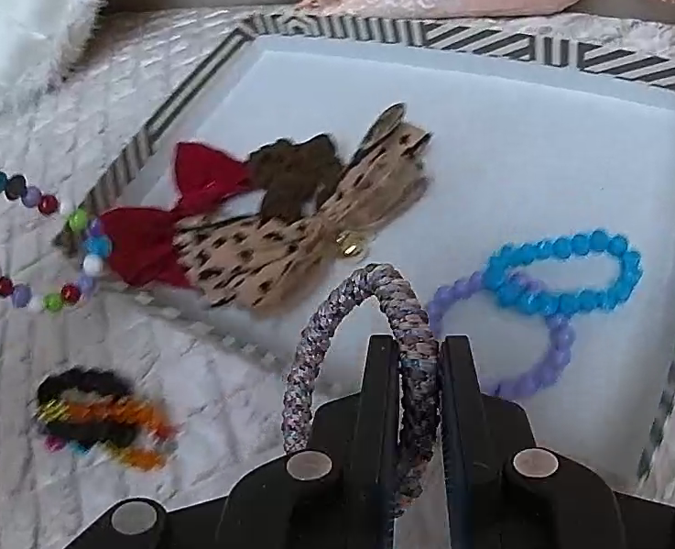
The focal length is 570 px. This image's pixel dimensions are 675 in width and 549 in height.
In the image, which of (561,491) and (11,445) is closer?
(561,491)

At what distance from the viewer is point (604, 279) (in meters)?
0.24

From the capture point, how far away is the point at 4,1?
43.3cm

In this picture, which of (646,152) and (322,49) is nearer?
(646,152)

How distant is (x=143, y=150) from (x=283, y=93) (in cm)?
10.7

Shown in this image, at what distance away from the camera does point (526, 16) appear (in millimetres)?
369

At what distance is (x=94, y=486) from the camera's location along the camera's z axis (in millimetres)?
258

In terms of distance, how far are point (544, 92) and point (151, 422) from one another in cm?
28.7

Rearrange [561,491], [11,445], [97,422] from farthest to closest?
[11,445] → [97,422] → [561,491]

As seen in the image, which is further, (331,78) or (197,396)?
(331,78)

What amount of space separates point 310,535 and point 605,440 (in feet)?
0.56

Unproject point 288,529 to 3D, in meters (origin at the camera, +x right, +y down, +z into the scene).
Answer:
(-0.007, 0.034, 0.071)

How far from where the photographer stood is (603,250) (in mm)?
245

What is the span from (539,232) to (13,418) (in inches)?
12.53

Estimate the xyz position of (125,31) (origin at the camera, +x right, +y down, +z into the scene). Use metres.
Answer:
(-0.244, -0.261, 0.557)

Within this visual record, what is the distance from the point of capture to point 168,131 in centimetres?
36.6

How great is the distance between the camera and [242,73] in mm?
406

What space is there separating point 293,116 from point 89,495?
0.865 ft

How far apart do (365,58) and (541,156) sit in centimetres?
15.4

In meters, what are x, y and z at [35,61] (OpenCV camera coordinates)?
(-0.305, -0.197, 0.473)

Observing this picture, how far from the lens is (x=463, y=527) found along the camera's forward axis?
0.07m

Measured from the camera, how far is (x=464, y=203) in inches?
11.25

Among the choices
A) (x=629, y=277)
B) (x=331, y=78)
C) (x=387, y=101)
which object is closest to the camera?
(x=629, y=277)
